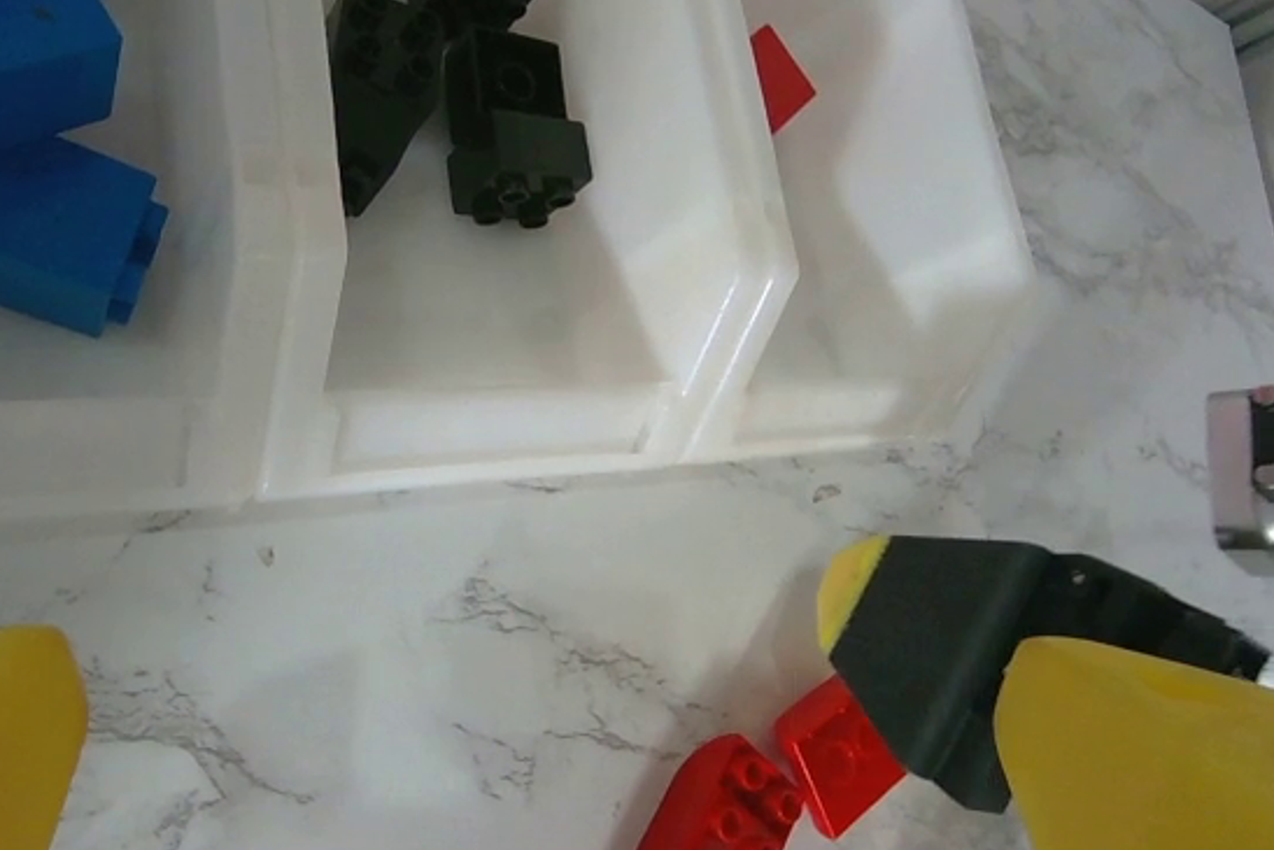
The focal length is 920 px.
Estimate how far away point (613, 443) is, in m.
0.249
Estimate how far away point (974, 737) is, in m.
0.203
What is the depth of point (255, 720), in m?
0.221
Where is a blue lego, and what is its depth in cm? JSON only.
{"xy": [45, 227], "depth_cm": 19.5}
